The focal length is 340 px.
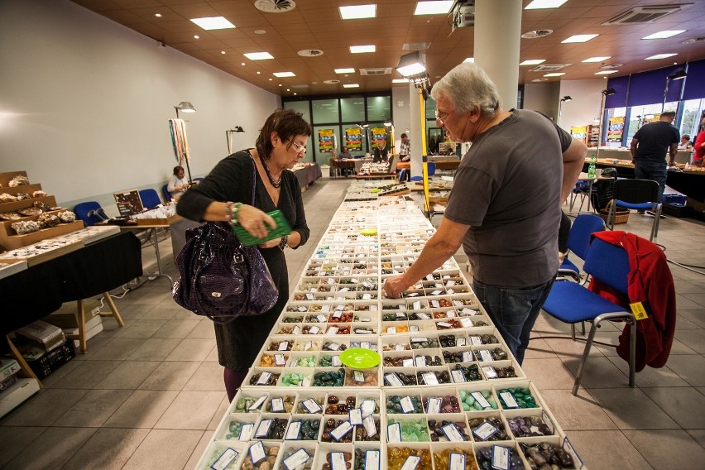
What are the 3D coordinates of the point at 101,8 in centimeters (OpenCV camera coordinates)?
(-392, -353, 537)

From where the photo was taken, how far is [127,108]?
6.23 m

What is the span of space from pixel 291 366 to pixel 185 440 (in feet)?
4.07

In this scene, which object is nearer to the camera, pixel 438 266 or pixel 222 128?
pixel 438 266

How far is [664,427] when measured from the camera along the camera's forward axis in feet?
6.88

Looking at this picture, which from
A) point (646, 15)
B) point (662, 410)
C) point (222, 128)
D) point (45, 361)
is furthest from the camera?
point (222, 128)

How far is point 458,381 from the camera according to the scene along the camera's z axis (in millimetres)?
1405

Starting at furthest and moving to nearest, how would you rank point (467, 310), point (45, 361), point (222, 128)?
point (222, 128)
point (45, 361)
point (467, 310)

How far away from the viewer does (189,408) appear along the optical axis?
246 centimetres

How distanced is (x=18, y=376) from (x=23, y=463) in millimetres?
978

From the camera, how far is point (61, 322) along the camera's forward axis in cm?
342

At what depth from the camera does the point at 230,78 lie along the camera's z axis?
36.1ft

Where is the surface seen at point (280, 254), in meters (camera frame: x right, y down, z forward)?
(-0.39, 0.10, 1.84)

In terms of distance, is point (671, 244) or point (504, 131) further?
point (671, 244)

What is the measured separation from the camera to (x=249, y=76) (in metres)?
11.4

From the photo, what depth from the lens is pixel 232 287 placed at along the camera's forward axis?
1378 mm

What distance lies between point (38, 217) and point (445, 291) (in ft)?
13.6

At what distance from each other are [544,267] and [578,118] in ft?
57.4

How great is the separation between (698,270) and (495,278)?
473cm

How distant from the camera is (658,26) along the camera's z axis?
24.4 feet

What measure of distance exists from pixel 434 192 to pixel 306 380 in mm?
4876

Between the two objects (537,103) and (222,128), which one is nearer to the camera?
(222,128)

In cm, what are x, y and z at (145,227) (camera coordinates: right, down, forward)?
(-274, -9, 454)
